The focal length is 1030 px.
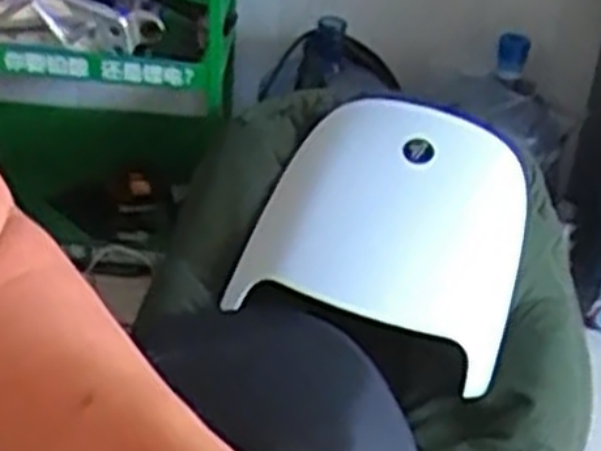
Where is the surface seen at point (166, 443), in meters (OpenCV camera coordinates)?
(-0.048, 0.078, 0.373)

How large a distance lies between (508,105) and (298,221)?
1.519ft

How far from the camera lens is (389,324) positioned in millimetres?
1408

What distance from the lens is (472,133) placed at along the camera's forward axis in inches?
58.31

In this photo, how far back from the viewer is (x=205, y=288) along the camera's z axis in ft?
4.921

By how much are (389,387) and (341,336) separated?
0.109 m

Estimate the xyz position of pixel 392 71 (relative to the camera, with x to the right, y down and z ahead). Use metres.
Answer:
(0.162, -0.272, 1.817)

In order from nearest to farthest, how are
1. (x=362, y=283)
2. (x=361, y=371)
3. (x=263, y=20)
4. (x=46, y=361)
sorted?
(x=46, y=361) → (x=361, y=371) → (x=362, y=283) → (x=263, y=20)

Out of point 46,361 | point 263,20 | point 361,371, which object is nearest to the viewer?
point 46,361

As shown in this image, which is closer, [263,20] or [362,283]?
[362,283]

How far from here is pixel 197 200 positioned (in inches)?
62.56

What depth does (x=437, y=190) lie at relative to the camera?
1464 mm

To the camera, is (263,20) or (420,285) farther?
(263,20)

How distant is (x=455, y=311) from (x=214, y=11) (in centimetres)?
56.5

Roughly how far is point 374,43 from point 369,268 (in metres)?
0.515

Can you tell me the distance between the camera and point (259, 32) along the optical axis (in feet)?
6.089

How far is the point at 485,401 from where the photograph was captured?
1396 mm

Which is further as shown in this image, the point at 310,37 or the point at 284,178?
the point at 310,37

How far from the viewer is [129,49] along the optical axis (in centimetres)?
166.5

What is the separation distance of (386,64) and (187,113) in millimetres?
356

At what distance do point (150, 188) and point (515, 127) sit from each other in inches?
25.32

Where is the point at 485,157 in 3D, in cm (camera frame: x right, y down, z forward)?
(26.7, -9.8, 147.7)

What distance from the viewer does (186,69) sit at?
65.80 inches
